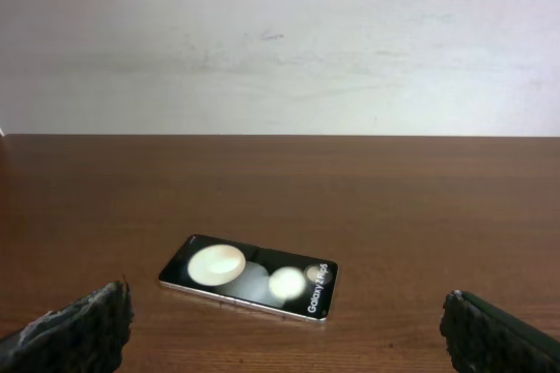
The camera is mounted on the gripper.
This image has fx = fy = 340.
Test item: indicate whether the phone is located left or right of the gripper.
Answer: left
